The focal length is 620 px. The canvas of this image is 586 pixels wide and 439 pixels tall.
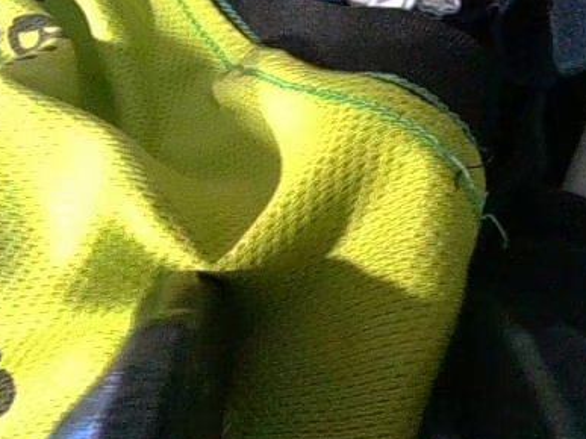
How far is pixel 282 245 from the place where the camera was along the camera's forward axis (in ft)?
0.301

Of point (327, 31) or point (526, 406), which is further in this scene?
point (327, 31)

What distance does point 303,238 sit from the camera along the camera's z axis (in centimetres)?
9.2

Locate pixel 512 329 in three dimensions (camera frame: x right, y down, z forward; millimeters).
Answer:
(28, 14, 76)

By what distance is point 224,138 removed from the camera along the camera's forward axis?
11.2 cm

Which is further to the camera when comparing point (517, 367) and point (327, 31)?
point (327, 31)

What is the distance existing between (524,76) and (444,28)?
1.5 cm

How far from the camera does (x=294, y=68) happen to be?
3.96 inches

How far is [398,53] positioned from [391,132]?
1.6 cm

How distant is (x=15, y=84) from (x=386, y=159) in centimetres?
6.3

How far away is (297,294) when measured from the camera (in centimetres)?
9.4

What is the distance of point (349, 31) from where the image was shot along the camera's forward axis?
0.103 m

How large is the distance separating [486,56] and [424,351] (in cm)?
4.6

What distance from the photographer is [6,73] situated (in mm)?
107

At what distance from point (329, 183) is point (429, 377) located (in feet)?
0.104

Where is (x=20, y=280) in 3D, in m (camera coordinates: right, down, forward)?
(-0.044, 0.010, 0.098)

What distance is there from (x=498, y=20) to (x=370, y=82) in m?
0.022

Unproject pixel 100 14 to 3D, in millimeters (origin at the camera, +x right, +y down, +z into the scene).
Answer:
(-40, -42, 129)

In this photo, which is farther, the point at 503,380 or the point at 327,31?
the point at 327,31

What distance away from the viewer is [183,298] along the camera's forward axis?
0.269 feet

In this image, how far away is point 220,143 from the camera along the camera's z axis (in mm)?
113
